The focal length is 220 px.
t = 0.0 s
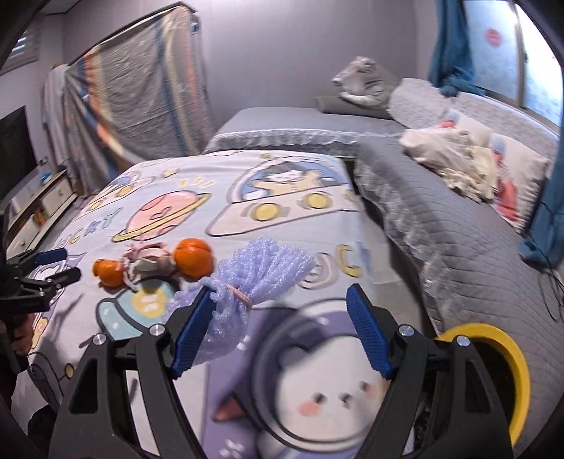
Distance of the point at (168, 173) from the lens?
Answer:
Approx. 19.9 inches
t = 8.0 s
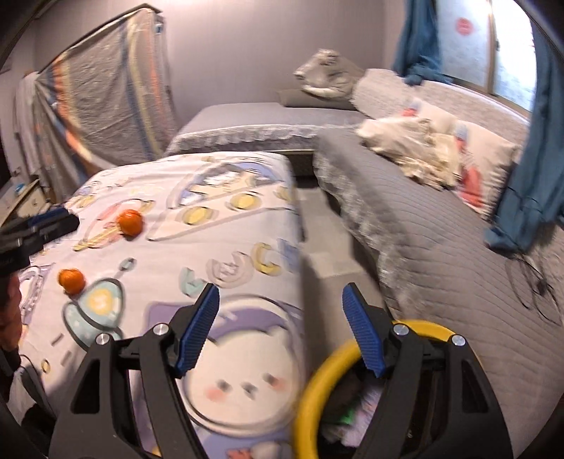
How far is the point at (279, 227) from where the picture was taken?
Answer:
Approx. 14.2 inches
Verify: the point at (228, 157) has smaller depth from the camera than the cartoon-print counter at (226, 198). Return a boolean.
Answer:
False
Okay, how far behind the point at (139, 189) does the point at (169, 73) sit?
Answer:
Approx. 41.7 inches
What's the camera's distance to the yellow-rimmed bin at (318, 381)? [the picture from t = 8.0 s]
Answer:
Approx. 7.6 inches
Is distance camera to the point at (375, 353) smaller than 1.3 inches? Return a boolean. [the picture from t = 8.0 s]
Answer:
False
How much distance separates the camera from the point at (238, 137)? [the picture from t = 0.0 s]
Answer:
Approx. 47.6 inches
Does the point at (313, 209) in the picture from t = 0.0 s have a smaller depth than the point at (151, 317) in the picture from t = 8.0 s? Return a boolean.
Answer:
False
